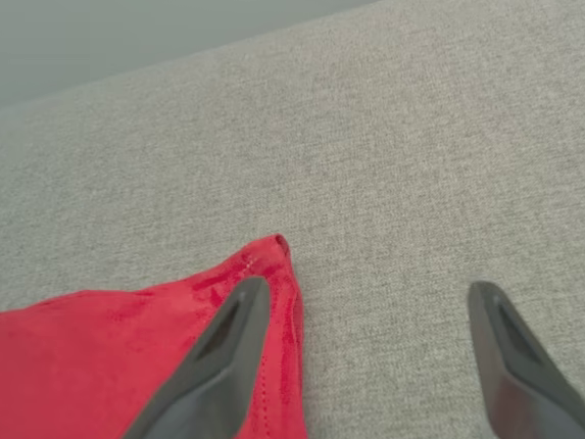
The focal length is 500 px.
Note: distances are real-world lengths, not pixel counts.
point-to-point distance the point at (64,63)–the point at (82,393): 53.3 centimetres
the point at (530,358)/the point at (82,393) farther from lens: The point at (82,393)
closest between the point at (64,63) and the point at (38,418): The point at (38,418)
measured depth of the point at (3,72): 63.4 centimetres
